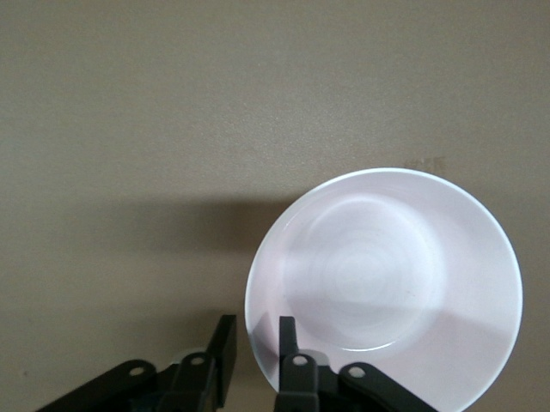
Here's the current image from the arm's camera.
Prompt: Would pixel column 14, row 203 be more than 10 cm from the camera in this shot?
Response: yes

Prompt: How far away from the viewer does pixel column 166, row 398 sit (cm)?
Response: roughly 9.0 cm

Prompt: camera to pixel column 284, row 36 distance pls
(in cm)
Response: roughly 17.6 cm

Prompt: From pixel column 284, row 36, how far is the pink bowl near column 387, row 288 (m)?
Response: roughly 0.148 m

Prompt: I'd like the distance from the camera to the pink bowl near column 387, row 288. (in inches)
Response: roughly 7.3 in

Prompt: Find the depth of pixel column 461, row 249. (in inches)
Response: roughly 6.5 in

